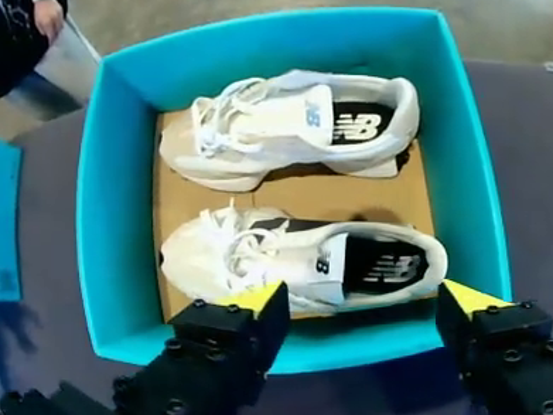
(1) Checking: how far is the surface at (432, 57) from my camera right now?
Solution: About 244 mm.
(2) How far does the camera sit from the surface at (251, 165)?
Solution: Close to 296 mm.
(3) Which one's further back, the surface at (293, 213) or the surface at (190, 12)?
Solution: The surface at (190, 12).
